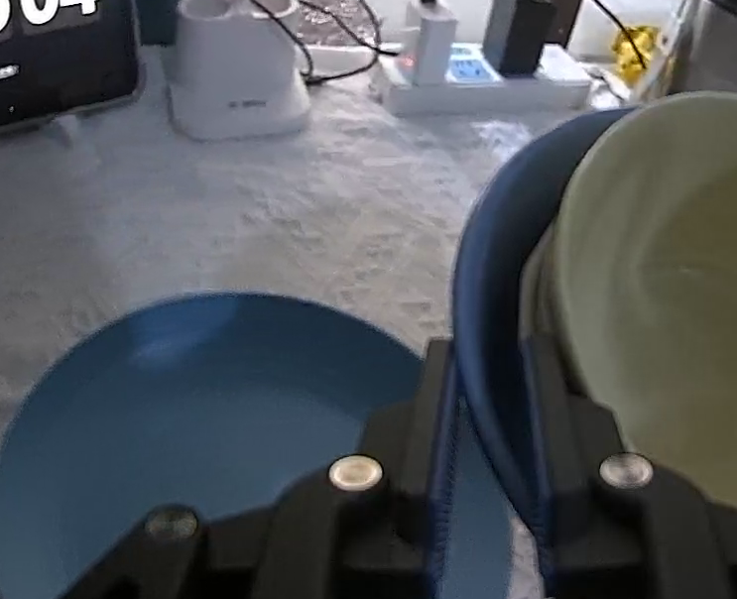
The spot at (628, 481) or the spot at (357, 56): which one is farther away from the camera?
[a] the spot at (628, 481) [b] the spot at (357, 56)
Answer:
[b] the spot at (357, 56)
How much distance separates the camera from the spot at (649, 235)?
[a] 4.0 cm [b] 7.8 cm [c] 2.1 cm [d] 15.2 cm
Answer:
[d] 15.2 cm
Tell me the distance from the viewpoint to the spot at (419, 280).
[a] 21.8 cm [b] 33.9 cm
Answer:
[b] 33.9 cm
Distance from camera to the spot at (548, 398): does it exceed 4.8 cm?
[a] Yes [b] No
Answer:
[a] Yes
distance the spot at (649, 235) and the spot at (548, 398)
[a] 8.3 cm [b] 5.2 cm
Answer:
[a] 8.3 cm
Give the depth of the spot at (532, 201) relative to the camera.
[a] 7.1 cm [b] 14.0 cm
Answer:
[b] 14.0 cm
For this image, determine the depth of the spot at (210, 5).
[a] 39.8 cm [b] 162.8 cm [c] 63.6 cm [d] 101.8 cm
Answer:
[a] 39.8 cm
